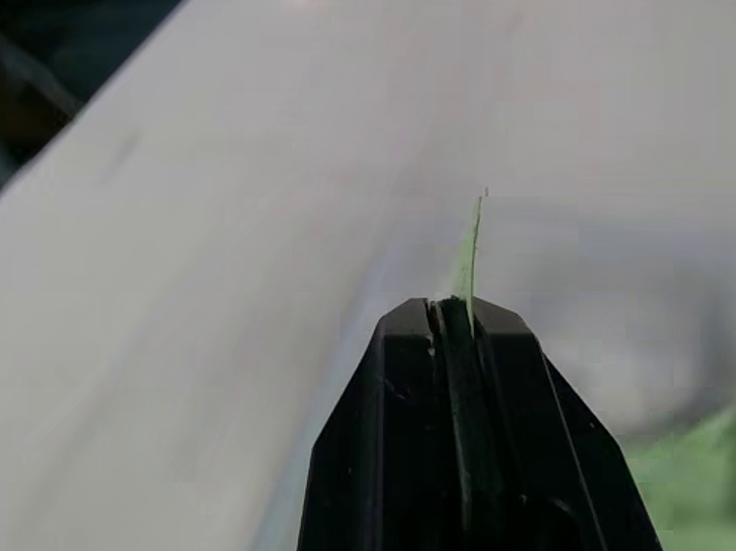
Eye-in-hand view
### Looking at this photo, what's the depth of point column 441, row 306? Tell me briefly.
The estimated depth of point column 441, row 306 from the camera is 3.3 inches.

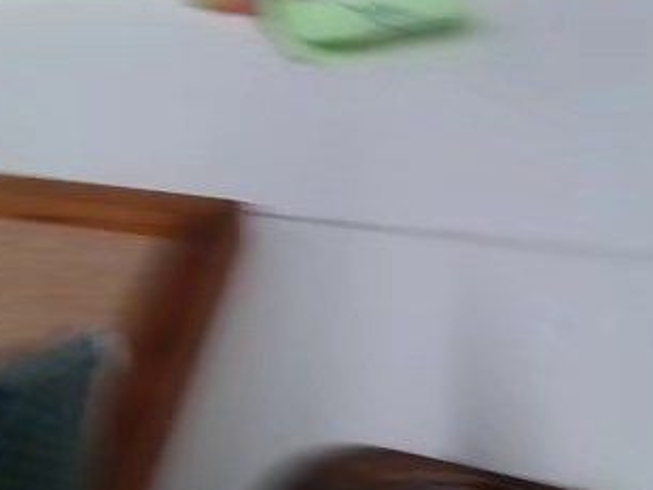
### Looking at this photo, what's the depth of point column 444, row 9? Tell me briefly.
The estimated depth of point column 444, row 9 from the camera is 15.4 inches.

